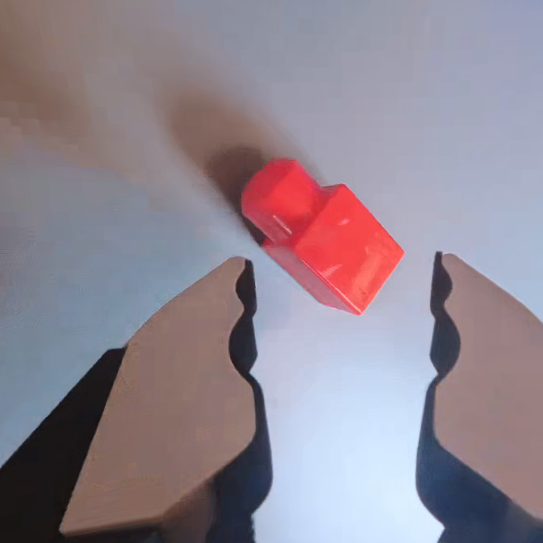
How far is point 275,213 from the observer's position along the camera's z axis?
0.507 ft

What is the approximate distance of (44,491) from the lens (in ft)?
0.231

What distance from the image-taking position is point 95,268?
6.36 inches

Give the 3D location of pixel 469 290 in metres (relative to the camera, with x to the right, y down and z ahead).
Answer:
(0.049, 0.005, 0.103)

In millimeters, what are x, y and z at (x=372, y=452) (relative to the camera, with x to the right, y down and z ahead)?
(50, 89, 211)

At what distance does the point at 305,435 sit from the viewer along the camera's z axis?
7.74 inches

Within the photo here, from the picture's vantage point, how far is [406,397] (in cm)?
21.5

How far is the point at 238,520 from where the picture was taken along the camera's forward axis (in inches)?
2.86

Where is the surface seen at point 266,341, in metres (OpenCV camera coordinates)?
(0.000, 0.029, 0.185)

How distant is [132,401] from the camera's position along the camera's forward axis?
8.4cm

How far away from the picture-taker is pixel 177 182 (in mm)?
169

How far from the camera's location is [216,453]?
0.235 feet
